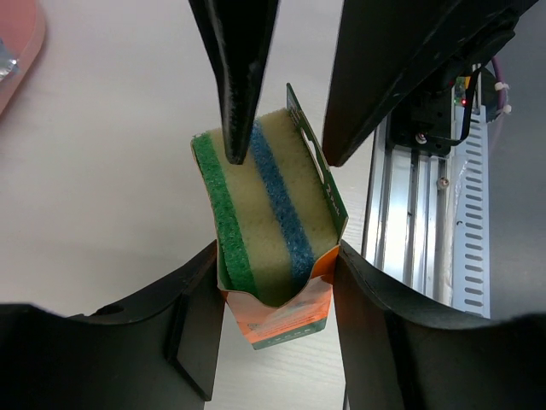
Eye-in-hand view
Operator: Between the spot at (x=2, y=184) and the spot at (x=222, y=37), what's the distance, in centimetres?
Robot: The distance is about 32.4 cm.
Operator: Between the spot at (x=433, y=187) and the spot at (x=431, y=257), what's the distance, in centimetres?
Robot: The distance is about 7.6 cm.
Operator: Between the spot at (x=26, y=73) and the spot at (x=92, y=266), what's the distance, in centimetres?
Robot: The distance is about 21.2 cm.
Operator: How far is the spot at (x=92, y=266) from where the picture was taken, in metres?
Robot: Roughly 0.287 m from the viewpoint.
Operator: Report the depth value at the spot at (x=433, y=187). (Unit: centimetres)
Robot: 35.1 cm from the camera.
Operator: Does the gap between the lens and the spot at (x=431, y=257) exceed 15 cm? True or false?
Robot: true
